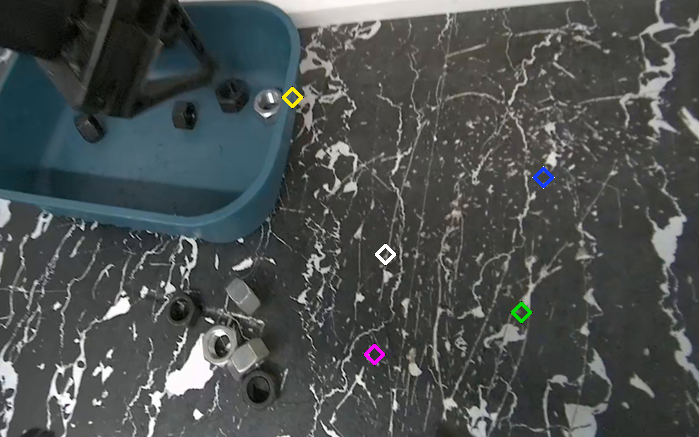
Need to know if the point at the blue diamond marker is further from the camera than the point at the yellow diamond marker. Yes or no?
yes
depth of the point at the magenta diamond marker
The image puts the point at the magenta diamond marker at a depth of 252 mm.
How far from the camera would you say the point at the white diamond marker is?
Relative to the camera, the point at the white diamond marker sits at a depth of 275 mm.
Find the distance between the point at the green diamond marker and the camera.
The distance from the camera to the point at the green diamond marker comes out to 261 mm.
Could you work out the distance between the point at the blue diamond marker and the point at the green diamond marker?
The point at the blue diamond marker and the point at the green diamond marker are 84 mm apart.
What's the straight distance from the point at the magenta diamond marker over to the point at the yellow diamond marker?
The estimated distance from the point at the yellow diamond marker to the point at the magenta diamond marker is 156 mm.
